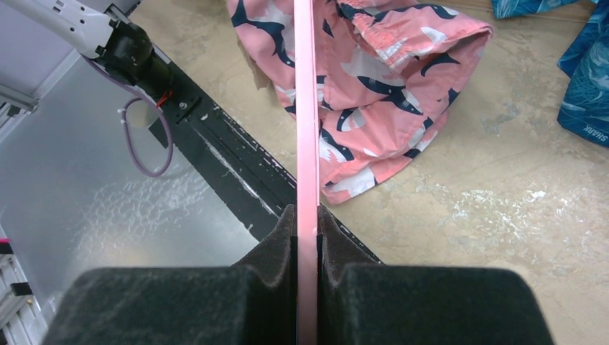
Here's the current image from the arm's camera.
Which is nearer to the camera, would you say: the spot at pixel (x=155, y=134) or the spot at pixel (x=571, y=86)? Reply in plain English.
Between the spot at pixel (x=571, y=86) and the spot at pixel (x=155, y=134), the nearer to the camera turns out to be the spot at pixel (x=571, y=86).

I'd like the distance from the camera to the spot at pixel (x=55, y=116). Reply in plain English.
The spot at pixel (x=55, y=116) lies at roughly 69.0 cm from the camera.

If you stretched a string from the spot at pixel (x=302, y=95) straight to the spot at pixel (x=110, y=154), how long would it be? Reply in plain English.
distance from the spot at pixel (x=302, y=95) to the spot at pixel (x=110, y=154) is roughly 64.5 cm

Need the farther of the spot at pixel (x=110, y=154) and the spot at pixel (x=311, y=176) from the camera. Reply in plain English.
Between the spot at pixel (x=110, y=154) and the spot at pixel (x=311, y=176), the object deeper in the scene is the spot at pixel (x=110, y=154).

